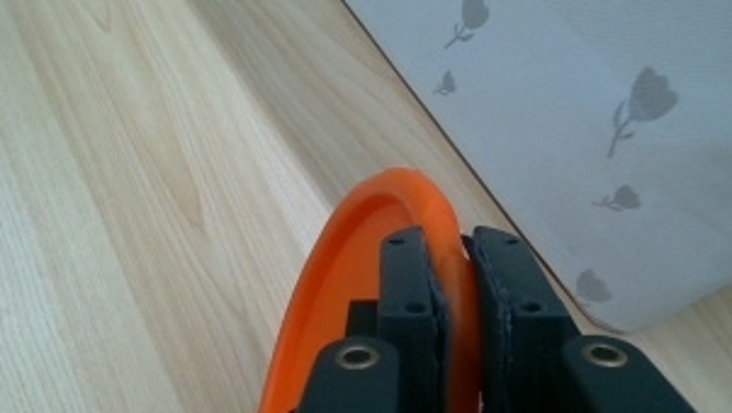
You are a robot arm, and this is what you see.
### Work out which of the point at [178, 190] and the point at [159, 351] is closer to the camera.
The point at [159, 351].

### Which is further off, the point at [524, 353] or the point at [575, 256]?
The point at [575, 256].

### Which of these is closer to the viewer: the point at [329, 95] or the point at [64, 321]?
The point at [64, 321].

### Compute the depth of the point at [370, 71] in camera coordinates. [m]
0.330 meters.

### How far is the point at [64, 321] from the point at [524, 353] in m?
0.220 meters.

